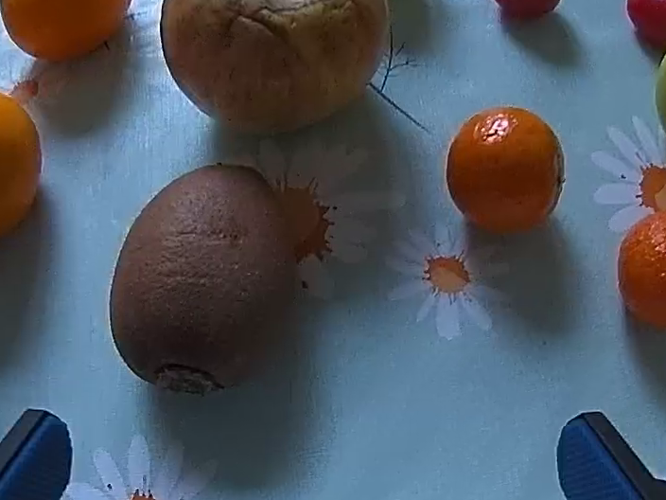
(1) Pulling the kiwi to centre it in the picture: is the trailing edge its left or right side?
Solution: left
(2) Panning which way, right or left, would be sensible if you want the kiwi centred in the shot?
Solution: left
